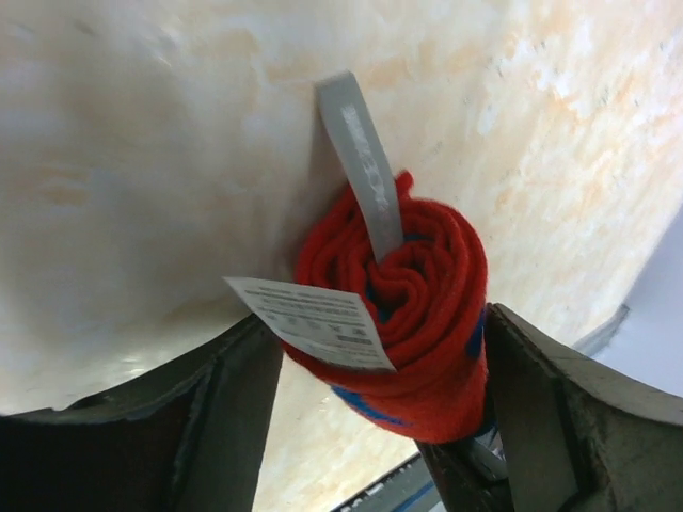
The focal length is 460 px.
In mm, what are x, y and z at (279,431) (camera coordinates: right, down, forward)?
(-26, 73, 195)

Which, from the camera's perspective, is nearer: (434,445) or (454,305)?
(454,305)

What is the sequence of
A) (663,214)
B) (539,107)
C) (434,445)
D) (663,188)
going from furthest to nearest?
1. (663,214)
2. (663,188)
3. (539,107)
4. (434,445)

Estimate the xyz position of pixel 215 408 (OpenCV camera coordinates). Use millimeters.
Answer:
(-24, 29, 91)

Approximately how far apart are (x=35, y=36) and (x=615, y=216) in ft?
1.349

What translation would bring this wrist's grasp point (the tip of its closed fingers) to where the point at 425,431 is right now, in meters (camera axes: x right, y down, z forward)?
(0.015, 0.039, 0.002)

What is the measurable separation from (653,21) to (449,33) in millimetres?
172

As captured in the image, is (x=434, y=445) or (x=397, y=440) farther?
(x=397, y=440)

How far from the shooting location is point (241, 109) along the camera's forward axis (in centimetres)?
11.0

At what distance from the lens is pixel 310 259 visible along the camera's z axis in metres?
0.141

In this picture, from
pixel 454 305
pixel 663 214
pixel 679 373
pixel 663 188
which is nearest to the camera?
pixel 454 305

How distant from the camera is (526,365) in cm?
10.0

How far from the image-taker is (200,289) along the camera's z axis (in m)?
0.130

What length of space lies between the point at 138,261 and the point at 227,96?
0.146 feet

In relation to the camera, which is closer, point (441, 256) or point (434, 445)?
point (441, 256)

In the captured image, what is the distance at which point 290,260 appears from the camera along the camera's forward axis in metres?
0.147

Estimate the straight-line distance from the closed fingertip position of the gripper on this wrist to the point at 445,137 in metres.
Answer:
0.070

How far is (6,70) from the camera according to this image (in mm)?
81

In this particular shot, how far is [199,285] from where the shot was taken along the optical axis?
0.129 m

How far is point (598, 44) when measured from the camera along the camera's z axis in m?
0.205

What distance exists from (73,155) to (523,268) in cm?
26.1

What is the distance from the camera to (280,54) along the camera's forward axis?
0.110 m

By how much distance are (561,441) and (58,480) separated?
0.255 feet

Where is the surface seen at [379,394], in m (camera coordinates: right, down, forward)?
(0.010, 0.037, 0.124)

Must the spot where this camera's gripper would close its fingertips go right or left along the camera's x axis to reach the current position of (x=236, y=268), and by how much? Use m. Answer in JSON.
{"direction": "left", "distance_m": 0.043}

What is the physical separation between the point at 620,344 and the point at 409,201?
0.745 meters

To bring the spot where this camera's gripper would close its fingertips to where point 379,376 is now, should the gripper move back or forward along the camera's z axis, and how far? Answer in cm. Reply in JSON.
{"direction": "back", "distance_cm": 2.6}
